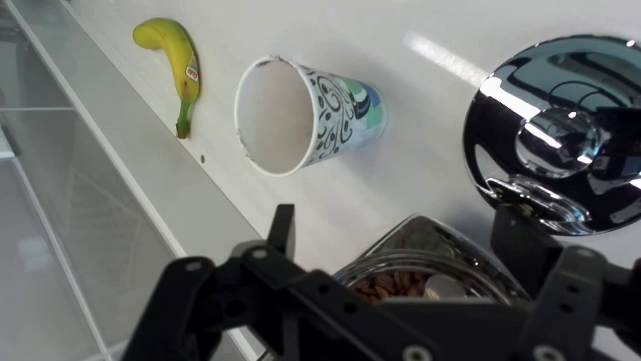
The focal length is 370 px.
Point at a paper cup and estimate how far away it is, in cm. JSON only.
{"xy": [299, 129], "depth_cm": 32.5}
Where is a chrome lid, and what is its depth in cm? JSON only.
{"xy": [553, 129], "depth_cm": 24.4}
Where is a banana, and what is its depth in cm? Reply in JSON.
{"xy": [158, 33], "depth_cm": 53.2}
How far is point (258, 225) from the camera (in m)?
0.499
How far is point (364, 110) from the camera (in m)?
0.303
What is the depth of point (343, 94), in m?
0.283
